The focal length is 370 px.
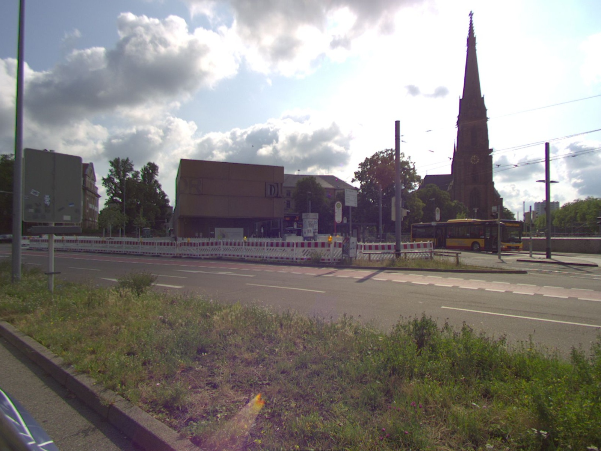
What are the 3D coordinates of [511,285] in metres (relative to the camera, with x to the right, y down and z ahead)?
(6.27, 1.74, 10.98)

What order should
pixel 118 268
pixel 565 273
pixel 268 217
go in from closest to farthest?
pixel 565 273 < pixel 118 268 < pixel 268 217

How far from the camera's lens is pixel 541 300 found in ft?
27.8

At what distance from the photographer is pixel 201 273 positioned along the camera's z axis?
1488 centimetres

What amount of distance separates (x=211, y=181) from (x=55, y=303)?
2569 centimetres

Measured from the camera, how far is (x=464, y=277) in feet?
42.6

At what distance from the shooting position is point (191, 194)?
105ft

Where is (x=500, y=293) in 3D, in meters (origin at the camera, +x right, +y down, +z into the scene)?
(5.11, 1.69, 9.44)

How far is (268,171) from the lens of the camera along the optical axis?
113 feet

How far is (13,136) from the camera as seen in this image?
10.1 meters

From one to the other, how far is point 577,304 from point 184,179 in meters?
29.0

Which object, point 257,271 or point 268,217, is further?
point 268,217

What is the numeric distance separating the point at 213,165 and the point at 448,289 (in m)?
26.1

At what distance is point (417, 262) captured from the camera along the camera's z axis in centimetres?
1754

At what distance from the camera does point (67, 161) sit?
9.22 metres

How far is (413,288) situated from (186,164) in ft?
84.5

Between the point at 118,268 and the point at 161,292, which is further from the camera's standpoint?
the point at 118,268

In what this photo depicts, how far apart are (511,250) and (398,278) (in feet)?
71.3

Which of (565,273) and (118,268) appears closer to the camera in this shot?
(565,273)

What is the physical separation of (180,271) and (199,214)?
16.6 m

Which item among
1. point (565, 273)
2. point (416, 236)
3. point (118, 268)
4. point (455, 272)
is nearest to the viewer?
point (455, 272)

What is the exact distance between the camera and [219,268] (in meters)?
17.2

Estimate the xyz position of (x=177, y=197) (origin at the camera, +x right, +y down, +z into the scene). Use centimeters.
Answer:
(-1154, -253, 3563)
